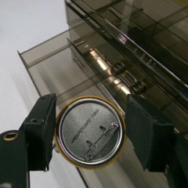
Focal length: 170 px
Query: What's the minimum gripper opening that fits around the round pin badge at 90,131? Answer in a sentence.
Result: That'd be about 34 millimeters.
